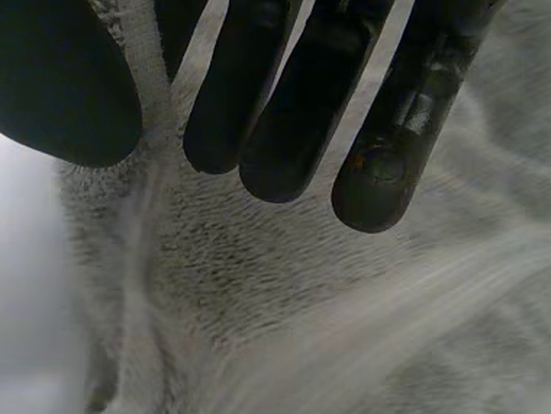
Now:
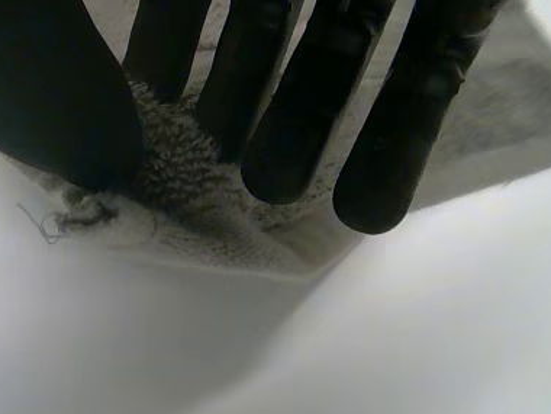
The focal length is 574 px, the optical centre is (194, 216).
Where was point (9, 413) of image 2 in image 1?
out of view
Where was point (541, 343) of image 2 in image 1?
out of view
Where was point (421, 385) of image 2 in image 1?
out of view
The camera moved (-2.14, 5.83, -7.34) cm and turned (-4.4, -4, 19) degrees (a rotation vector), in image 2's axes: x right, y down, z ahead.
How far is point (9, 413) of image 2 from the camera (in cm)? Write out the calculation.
Same point in image 1: out of view, so can't triangulate
Depth by eye ~ 23.0 cm
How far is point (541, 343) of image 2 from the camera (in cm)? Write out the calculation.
Same point in image 1: out of view, so can't triangulate
Depth by eye ~ 31.1 cm
